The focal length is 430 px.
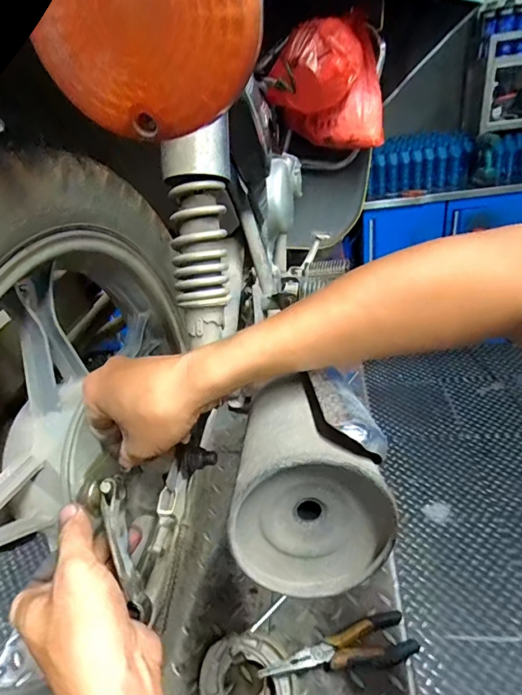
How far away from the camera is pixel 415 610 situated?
1491 mm

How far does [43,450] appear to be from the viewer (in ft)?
1.163

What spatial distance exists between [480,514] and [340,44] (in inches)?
68.78

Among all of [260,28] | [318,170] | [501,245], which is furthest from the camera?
[318,170]

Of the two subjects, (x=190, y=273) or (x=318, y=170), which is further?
(x=318, y=170)

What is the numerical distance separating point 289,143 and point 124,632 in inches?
38.89

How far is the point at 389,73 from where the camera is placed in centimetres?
99.5

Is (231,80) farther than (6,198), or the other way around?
(6,198)

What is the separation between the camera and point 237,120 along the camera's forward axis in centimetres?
48.4

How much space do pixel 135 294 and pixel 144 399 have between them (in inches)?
9.26

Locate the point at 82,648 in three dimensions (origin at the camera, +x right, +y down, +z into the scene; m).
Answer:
(-0.105, 0.178, 0.254)

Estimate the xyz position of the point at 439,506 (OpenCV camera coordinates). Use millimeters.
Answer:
(740, 657, 1776)

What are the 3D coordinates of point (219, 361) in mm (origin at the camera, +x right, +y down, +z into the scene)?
(-29, 10, 302)

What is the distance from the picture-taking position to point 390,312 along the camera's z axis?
295 mm

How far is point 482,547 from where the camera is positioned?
1651mm

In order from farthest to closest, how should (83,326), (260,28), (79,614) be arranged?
1. (83,326)
2. (79,614)
3. (260,28)

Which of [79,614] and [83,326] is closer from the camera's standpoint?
[79,614]

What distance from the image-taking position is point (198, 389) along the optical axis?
0.992 feet

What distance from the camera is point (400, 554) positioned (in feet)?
5.422

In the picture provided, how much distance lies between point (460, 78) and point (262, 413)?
6.556 ft

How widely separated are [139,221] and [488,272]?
0.335 m

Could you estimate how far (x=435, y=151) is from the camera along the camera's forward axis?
2.039 metres

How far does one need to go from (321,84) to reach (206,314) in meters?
0.640
